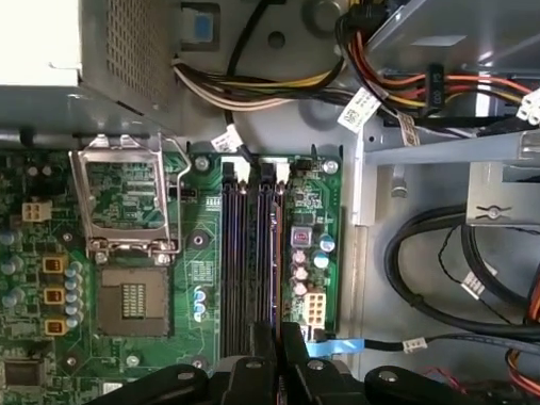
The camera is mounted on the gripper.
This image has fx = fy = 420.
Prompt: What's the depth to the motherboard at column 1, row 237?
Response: Depth: 8.8 inches.

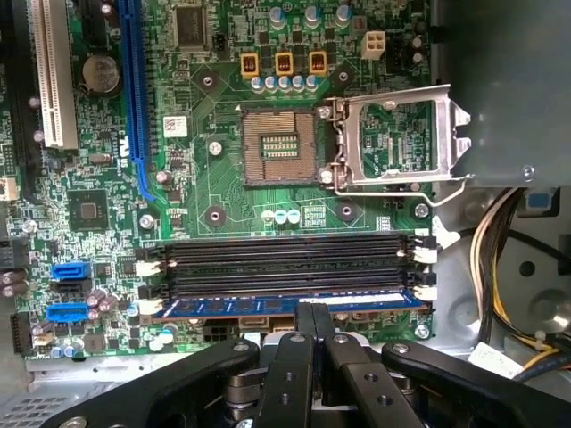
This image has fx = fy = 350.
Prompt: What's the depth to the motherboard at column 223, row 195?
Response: Depth: 7.9 inches.

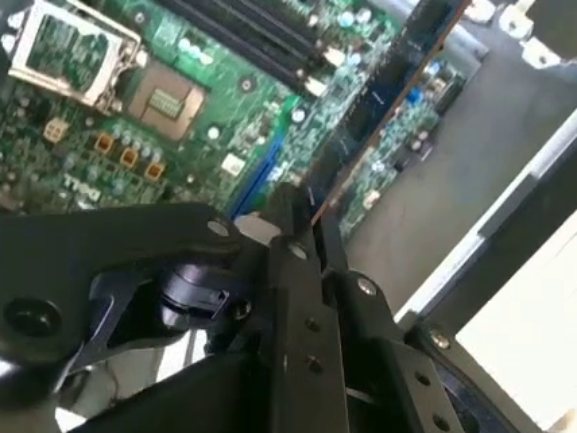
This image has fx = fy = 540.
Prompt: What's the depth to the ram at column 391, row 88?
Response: Depth: 5.6 inches.

